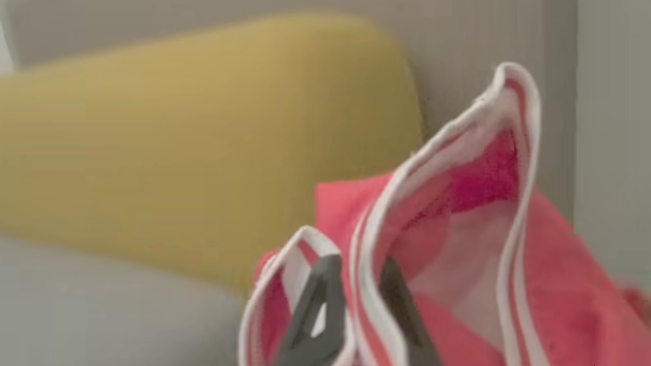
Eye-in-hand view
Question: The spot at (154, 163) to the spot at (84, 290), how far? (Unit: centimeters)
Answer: around 21.1 centimeters

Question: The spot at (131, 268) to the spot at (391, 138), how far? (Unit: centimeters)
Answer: around 45.1 centimeters

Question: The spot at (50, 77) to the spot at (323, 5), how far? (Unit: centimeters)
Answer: around 54.1 centimeters

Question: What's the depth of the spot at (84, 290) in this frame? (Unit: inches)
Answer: around 27.8 inches

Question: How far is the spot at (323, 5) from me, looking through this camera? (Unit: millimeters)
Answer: around 925 millimeters

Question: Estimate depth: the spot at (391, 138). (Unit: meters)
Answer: around 0.740 meters

